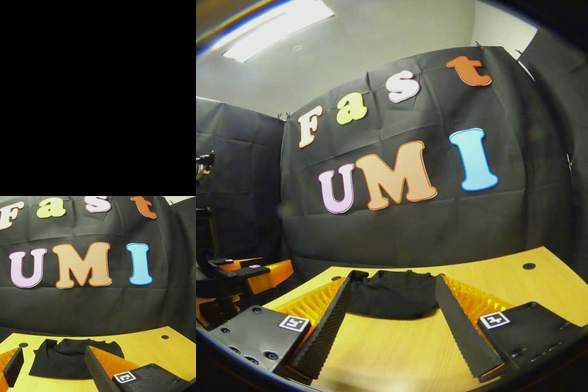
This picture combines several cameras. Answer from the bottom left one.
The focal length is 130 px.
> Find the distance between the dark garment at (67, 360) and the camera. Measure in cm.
41.3 cm.
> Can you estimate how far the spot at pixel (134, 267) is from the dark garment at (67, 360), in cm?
65.9 cm.
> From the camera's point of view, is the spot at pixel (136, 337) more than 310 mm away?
Yes.
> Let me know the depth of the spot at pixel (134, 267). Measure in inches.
28.6 in.
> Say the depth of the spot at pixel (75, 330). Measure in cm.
73.1 cm.
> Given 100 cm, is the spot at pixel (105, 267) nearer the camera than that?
Yes.
